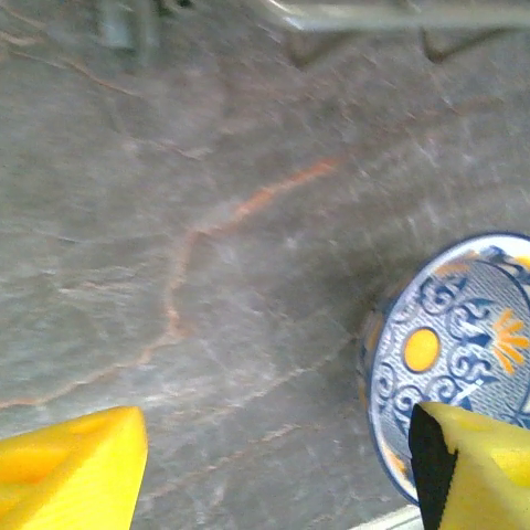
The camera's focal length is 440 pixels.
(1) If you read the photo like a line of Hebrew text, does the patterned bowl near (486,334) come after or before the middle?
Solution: before
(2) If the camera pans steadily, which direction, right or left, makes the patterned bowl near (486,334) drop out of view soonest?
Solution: left
